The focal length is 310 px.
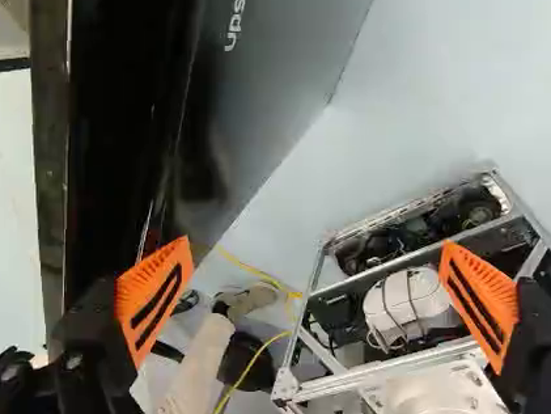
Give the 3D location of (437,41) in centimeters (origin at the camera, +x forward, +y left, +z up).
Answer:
(69.0, -39.7, 40.5)

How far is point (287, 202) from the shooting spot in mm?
1045

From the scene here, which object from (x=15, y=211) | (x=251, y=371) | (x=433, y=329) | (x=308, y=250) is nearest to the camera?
(x=433, y=329)

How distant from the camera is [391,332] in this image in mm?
593

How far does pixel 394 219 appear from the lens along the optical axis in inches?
34.79

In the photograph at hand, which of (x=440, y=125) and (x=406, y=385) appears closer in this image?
(x=406, y=385)

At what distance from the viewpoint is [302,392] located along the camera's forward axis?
22.39 inches

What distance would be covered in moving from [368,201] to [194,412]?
31.07 inches

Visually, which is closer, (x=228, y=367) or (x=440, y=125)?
(x=440, y=125)

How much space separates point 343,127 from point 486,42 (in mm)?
407

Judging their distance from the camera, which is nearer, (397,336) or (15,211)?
(397,336)

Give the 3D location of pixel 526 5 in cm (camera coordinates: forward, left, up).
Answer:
(60.2, -57.1, 45.7)

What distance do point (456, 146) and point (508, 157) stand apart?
142 millimetres

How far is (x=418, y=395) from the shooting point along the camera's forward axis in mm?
468

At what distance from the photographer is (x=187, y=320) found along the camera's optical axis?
1.492 meters

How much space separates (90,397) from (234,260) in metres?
1.155

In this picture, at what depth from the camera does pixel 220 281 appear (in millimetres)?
1328

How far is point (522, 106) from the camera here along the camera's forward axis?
2.285 ft

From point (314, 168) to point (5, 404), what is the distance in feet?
2.925

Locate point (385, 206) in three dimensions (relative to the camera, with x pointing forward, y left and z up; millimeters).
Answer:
(938, -342, 1)

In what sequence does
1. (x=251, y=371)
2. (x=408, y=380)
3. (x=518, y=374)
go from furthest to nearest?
1. (x=251, y=371)
2. (x=408, y=380)
3. (x=518, y=374)

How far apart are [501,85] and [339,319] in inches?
27.13

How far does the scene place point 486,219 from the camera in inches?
28.63
